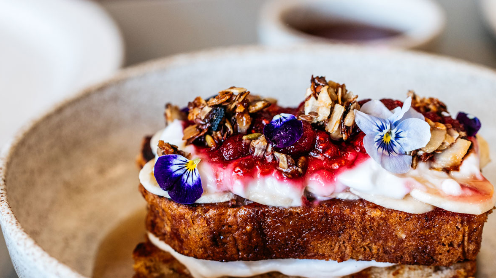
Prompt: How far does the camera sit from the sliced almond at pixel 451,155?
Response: 28.7 cm

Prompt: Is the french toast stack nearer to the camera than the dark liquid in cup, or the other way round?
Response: the french toast stack

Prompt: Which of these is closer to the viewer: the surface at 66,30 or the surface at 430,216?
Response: the surface at 430,216

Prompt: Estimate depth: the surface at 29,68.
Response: 44.5 cm

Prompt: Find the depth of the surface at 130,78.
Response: 36.4 cm

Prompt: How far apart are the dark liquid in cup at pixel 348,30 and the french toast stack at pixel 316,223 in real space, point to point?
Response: 20.9 cm

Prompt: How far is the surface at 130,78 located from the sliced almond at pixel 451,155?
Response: 14.1 cm

